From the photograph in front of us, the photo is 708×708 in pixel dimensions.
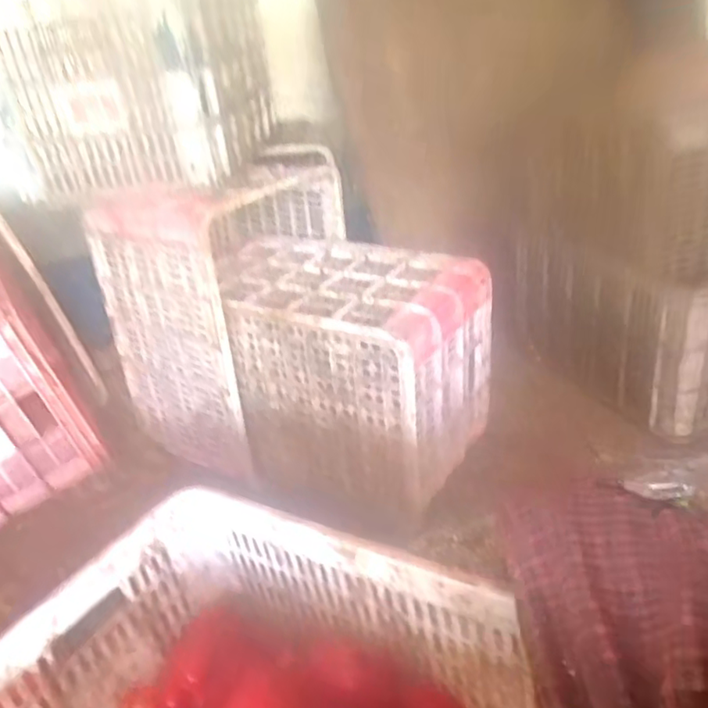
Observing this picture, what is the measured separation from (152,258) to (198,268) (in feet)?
0.38

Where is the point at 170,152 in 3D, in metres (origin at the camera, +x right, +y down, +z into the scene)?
(-0.286, -0.314, 0.972)

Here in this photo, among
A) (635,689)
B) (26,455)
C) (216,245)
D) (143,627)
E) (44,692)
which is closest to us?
(635,689)

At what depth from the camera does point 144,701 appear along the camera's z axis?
2.383 feet

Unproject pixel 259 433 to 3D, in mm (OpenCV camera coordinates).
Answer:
(-166, 140, 1101)

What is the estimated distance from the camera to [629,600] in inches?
17.12

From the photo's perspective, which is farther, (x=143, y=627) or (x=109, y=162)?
(x=109, y=162)

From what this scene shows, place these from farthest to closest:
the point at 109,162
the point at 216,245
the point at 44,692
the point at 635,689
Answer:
1. the point at 216,245
2. the point at 109,162
3. the point at 44,692
4. the point at 635,689

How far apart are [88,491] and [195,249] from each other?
1.790 ft

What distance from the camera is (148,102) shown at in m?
0.93

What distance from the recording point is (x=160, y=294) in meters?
1.05

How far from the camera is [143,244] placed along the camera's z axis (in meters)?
1.02

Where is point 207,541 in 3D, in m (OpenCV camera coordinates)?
(-0.184, 0.235, 0.786)

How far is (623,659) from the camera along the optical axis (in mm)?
402

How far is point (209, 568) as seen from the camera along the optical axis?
0.81 meters

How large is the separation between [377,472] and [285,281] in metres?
0.36

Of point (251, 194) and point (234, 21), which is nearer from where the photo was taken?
point (251, 194)

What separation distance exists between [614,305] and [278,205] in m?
0.71

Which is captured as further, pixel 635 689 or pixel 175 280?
pixel 175 280

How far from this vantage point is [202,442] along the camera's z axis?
1.19 metres

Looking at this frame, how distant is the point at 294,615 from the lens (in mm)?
760

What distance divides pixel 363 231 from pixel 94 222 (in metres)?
1.10

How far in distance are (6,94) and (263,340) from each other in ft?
1.73
